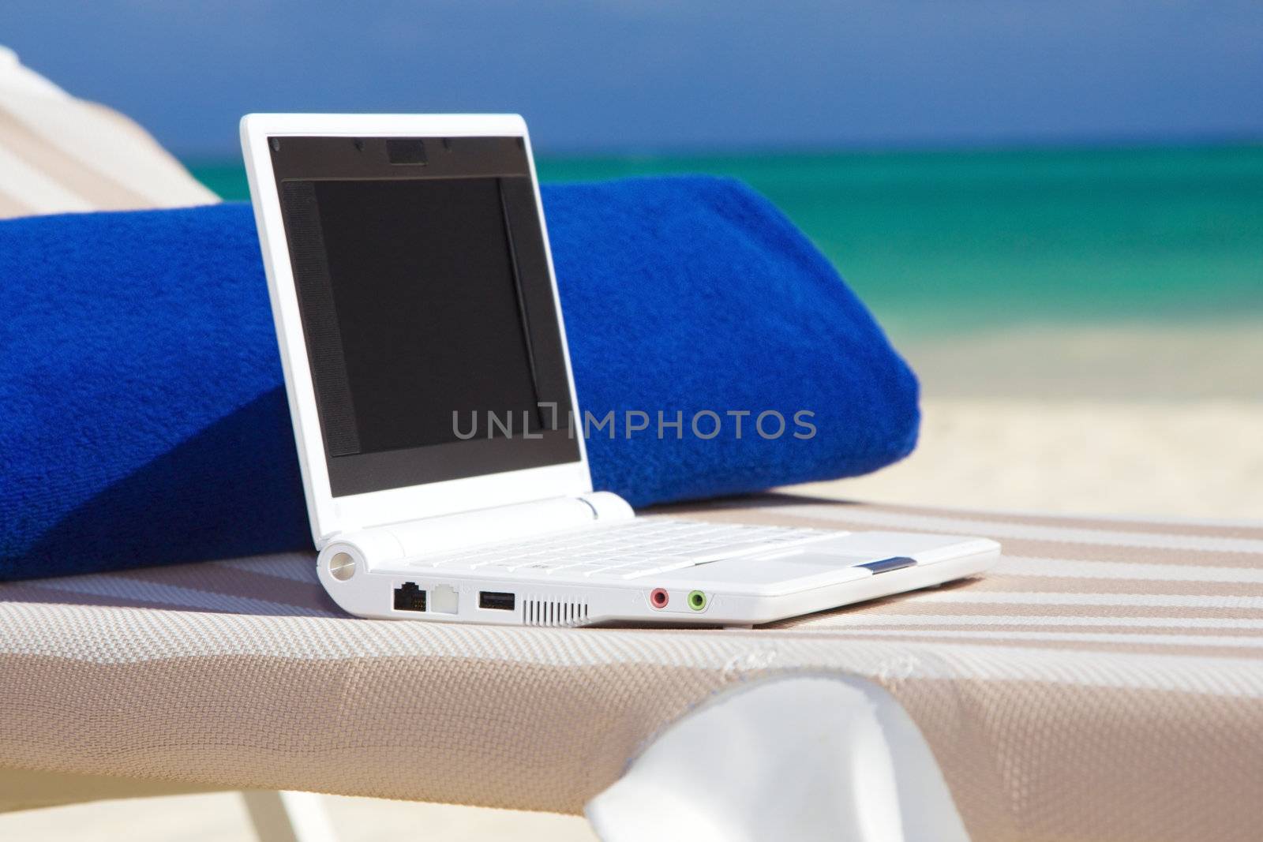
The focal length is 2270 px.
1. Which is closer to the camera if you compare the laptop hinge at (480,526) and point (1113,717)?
The nearer one is point (1113,717).
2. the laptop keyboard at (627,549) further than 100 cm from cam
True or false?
false
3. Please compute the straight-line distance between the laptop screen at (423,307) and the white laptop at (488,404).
~1.8 in
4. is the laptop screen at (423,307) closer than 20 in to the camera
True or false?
false
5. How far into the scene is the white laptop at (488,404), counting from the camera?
Depth: 33.1 in.
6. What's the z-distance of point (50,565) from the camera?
Maybe 31.9 in.
